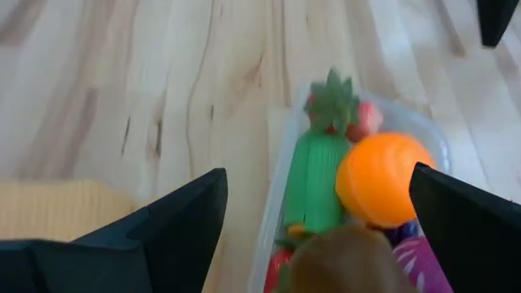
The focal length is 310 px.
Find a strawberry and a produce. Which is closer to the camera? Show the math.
Strawberry: at (368, 110), depth ≈ 21.1 cm
Produce: at (312, 205), depth ≈ 17.1 cm
Compare the depths: 17.1 < 21.1
Answer: produce
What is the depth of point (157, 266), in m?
0.06
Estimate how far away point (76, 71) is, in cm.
21.4
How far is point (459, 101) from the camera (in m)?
0.34
